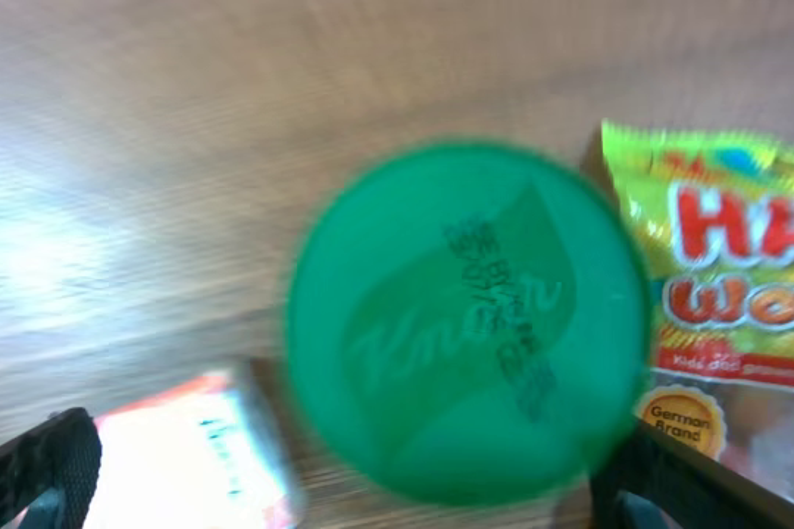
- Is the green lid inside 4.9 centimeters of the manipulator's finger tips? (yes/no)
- yes
